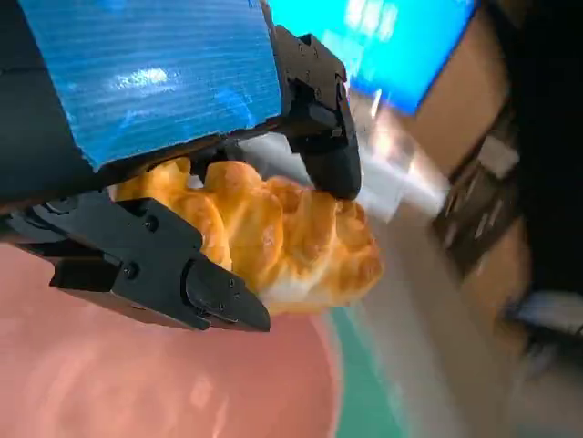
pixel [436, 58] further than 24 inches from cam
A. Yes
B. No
A.
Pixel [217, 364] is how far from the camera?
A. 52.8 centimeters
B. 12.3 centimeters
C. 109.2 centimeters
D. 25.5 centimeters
D.
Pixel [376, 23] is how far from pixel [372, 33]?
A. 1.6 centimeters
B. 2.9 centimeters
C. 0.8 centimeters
B.
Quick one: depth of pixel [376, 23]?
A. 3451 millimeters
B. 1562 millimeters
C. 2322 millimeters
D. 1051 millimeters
D.
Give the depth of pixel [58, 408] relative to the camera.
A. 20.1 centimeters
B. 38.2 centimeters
A.
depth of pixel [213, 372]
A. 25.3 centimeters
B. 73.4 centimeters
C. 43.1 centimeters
A.
